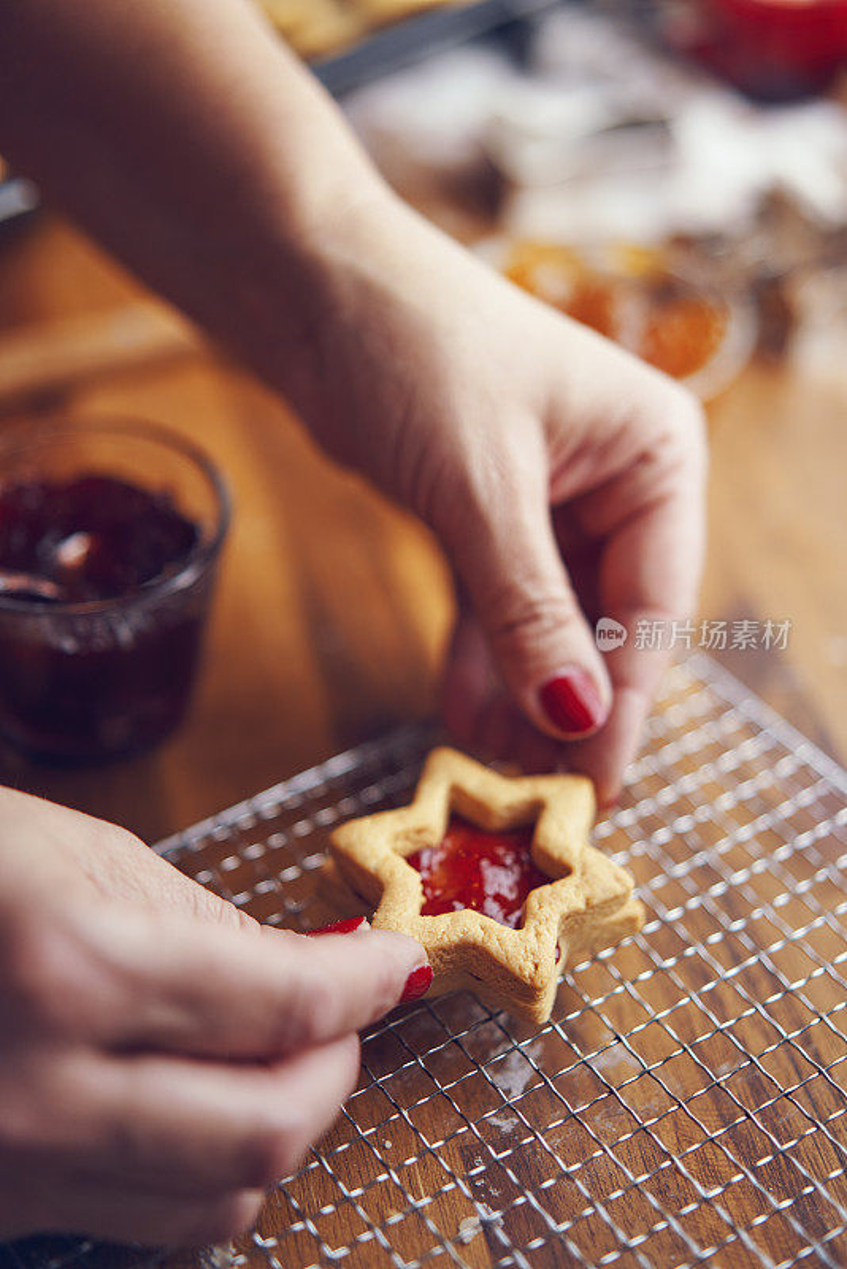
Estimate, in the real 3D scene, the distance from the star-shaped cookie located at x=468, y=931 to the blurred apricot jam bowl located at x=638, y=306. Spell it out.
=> twenty-four centimetres
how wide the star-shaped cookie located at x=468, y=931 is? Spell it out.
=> six centimetres
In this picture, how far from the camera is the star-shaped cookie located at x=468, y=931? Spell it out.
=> thirty-five centimetres
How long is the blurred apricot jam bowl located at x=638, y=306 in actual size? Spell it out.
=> eight centimetres
